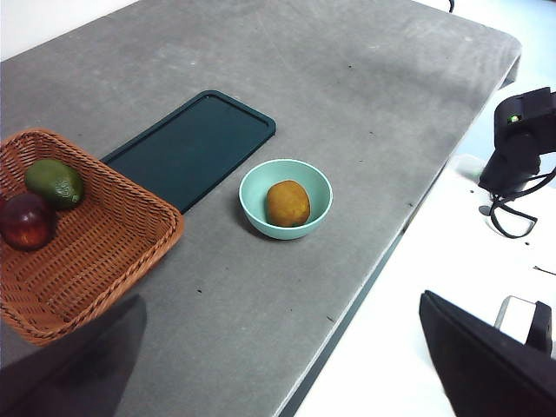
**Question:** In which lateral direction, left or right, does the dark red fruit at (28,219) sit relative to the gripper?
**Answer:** left

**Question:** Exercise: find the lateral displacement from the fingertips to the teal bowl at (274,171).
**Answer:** 1.5 cm left

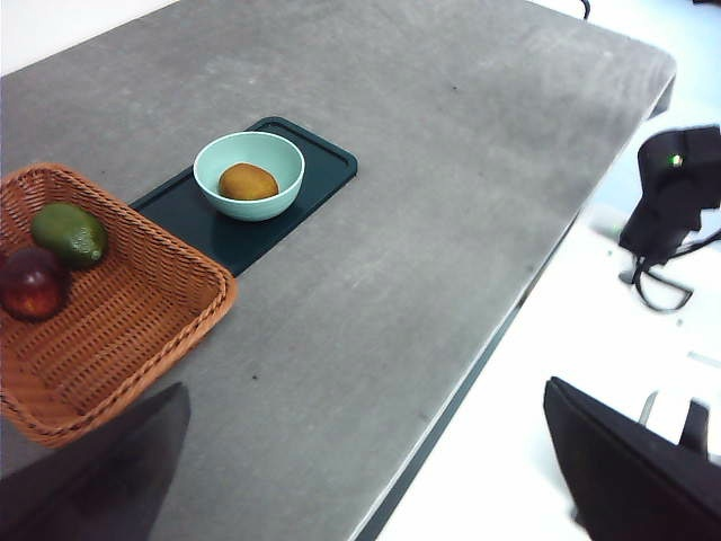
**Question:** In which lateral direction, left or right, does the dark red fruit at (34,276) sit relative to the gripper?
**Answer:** left

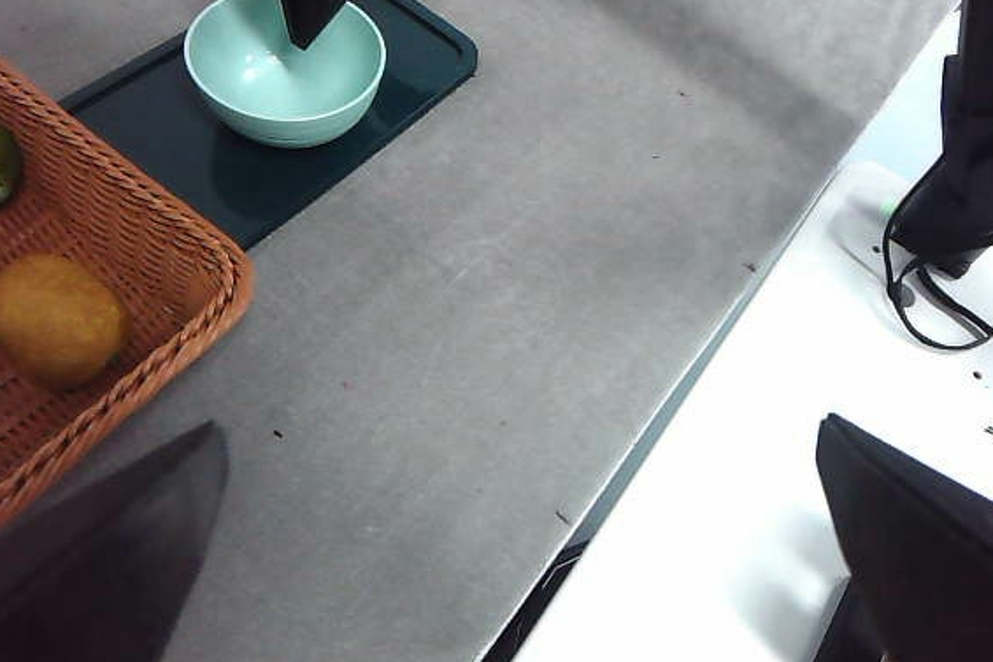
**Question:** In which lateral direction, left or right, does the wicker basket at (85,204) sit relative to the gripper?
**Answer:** left

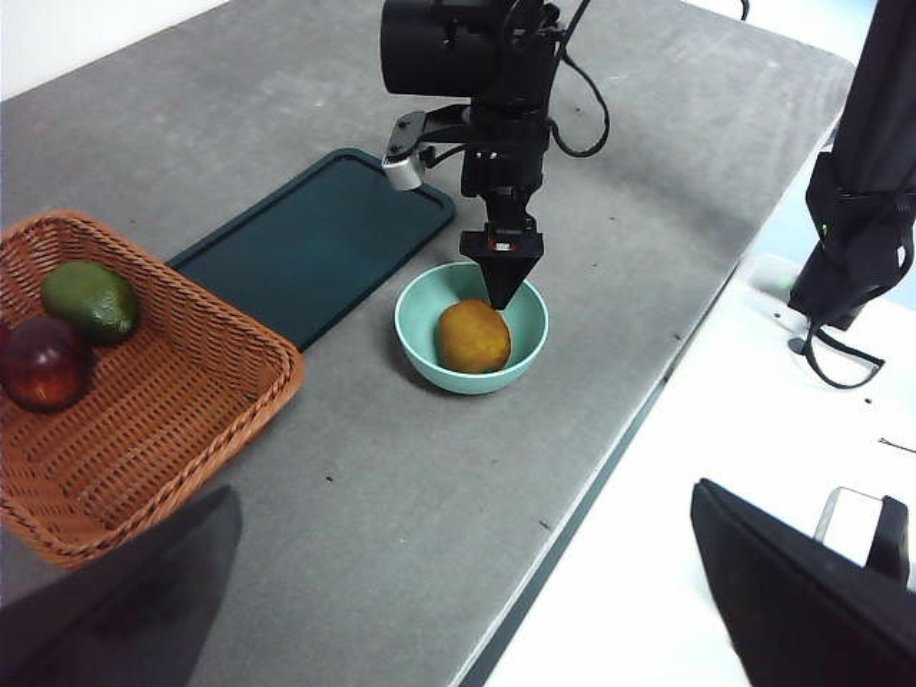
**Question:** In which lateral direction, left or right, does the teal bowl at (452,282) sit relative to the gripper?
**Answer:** left

